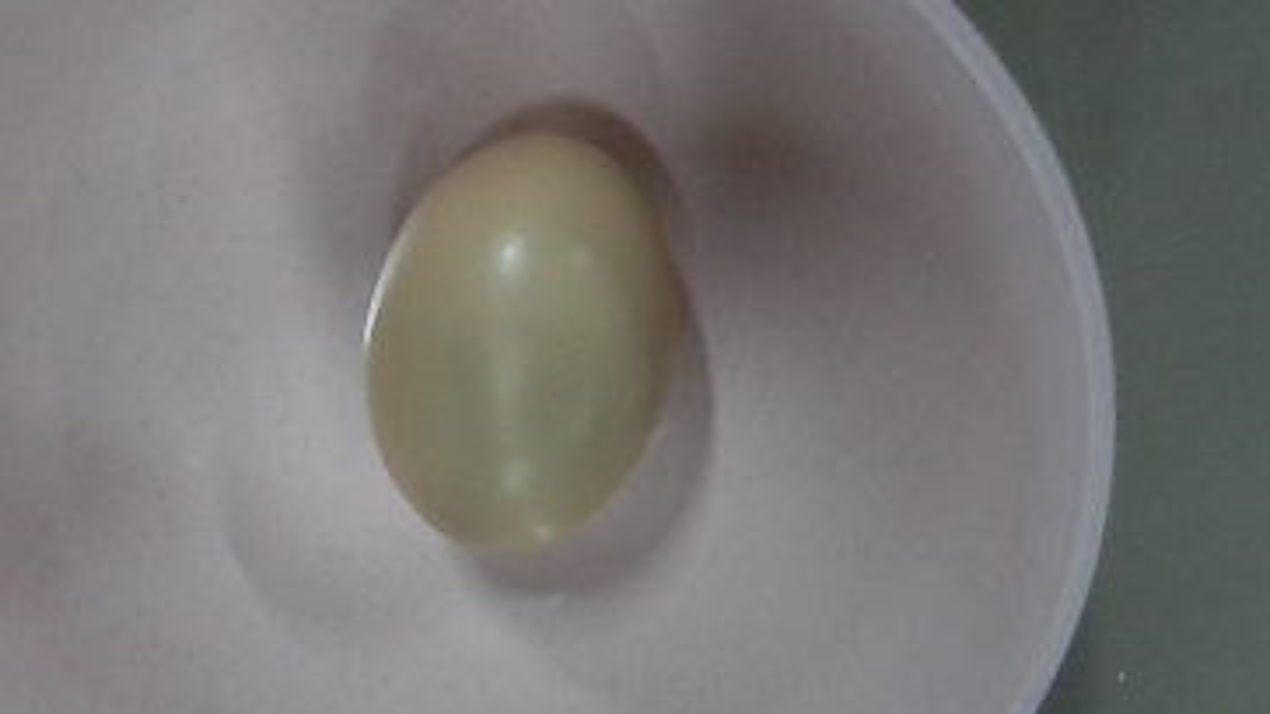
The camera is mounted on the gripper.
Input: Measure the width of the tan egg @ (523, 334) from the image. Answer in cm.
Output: About 4.0 cm, judging by the image.
